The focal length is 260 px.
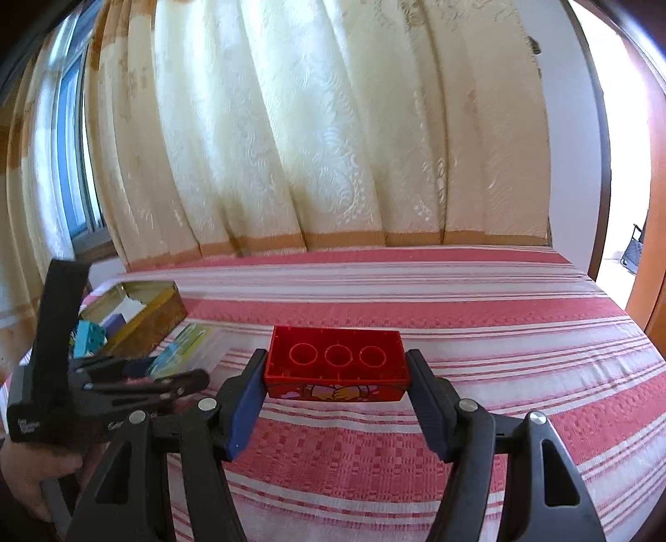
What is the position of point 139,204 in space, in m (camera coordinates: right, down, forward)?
(-0.480, -0.202, 0.463)

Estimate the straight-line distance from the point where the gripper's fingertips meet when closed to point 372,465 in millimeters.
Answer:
84

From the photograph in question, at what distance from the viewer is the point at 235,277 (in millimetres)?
425

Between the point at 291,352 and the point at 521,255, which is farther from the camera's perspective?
the point at 521,255

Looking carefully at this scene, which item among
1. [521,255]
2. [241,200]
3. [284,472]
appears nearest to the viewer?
[284,472]

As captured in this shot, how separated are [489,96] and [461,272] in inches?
12.32

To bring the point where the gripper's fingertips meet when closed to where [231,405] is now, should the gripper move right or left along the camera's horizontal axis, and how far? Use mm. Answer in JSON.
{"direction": "left", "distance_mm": 35}

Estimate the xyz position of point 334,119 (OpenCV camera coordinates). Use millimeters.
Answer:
(-2, -271, 350)

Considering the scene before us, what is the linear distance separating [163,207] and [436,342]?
59.7cm

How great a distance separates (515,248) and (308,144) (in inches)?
17.07

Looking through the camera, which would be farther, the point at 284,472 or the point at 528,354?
the point at 528,354

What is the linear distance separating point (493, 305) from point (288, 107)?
445 mm

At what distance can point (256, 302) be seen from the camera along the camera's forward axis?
34.4 cm

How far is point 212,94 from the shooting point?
36.1 cm

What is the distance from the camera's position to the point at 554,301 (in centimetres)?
25.3

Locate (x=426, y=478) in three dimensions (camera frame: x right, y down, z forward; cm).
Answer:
(5.8, 12.1, 12.1)

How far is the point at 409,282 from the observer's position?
1.132 feet

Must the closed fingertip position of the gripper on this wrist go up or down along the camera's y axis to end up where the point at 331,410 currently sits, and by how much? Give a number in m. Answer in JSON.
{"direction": "down", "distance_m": 0.059}

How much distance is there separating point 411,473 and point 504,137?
0.49m

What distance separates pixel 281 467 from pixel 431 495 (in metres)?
0.10

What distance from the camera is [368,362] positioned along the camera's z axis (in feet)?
0.37

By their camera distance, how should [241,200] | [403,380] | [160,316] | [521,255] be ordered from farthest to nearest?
1. [241,200]
2. [521,255]
3. [160,316]
4. [403,380]

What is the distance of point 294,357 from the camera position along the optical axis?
0.11 metres

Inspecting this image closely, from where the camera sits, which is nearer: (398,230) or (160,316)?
(160,316)

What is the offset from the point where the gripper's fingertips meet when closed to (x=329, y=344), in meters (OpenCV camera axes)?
(-0.004, -0.010, -0.011)

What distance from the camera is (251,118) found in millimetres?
352

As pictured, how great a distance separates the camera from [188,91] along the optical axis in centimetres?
35.1
